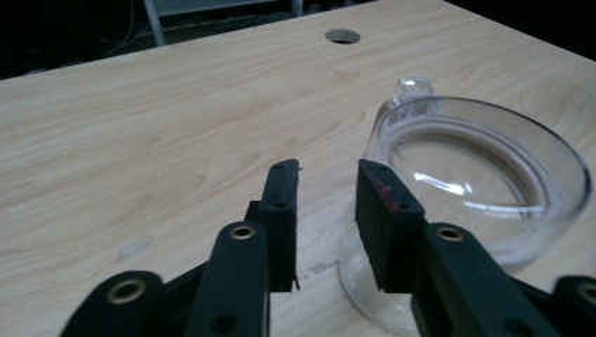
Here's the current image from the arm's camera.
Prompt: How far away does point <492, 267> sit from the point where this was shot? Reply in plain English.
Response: In this image, the depth of point <492, 267> is roughly 6.3 centimeters.

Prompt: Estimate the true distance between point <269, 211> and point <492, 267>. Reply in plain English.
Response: The real-world distance between point <269, 211> and point <492, 267> is approximately 5.1 centimeters.

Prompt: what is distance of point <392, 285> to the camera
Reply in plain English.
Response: Looking through the camera, point <392, 285> is about 8.4 centimeters away.

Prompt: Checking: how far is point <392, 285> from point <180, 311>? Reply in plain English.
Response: In the real scene, point <392, 285> and point <180, 311> are separated by 5.5 centimeters, point to point.

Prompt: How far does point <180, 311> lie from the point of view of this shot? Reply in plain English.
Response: The camera is separated from point <180, 311> by 6.3 centimeters.

